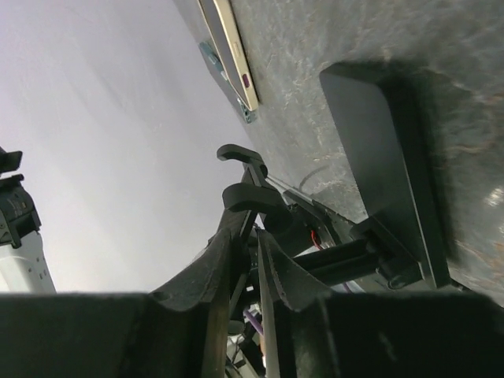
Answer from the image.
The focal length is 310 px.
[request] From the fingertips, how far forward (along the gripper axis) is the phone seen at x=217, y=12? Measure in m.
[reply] 0.218 meters forward.
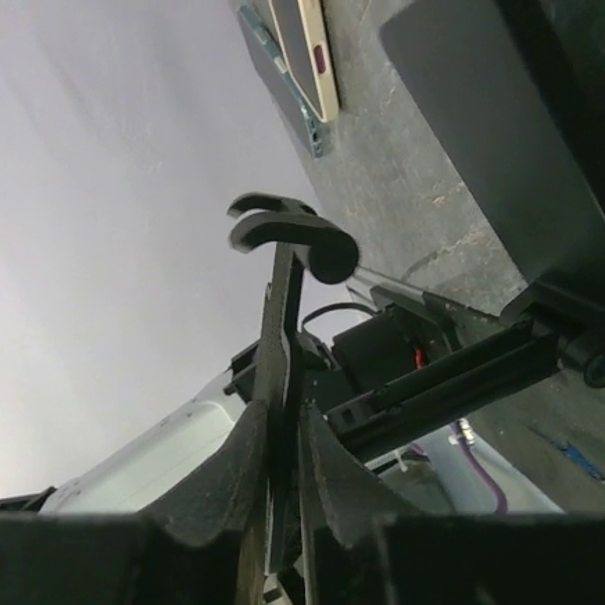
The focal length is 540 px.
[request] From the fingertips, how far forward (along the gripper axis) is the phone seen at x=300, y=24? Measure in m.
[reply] 0.259 meters forward.
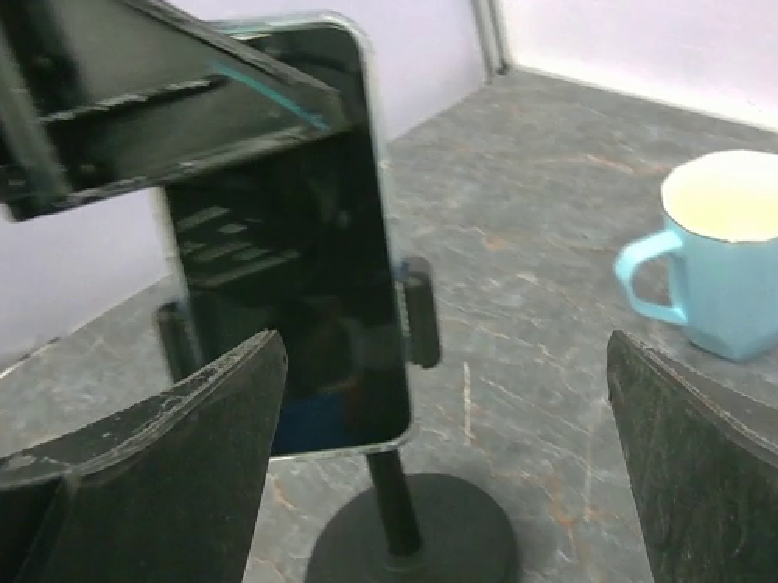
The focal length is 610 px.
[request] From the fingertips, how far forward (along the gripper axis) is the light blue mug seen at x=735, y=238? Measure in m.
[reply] 0.129 meters forward.
